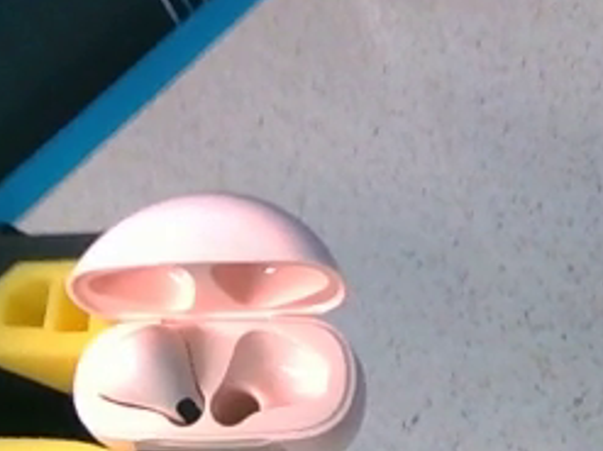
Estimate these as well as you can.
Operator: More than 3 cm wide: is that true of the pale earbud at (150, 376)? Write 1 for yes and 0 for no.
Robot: 0
